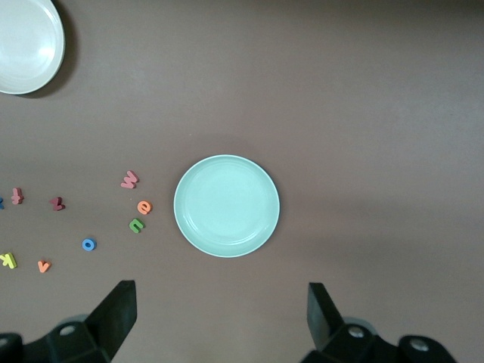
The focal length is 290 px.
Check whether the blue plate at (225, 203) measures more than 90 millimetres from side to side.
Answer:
yep
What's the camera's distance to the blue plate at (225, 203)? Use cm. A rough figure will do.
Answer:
57
